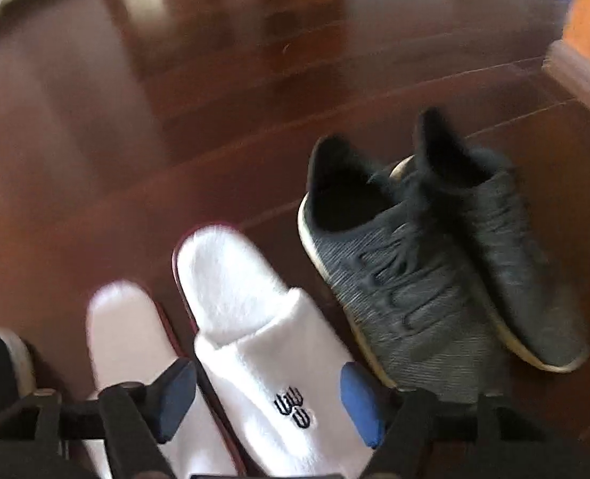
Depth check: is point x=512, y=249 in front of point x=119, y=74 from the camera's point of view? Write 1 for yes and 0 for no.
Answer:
1
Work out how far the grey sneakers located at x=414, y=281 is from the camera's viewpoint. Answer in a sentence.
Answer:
It's 0.234m away.
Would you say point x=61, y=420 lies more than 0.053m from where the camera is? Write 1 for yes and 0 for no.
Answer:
1
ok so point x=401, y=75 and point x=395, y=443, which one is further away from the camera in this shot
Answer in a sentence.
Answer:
It would be point x=401, y=75.
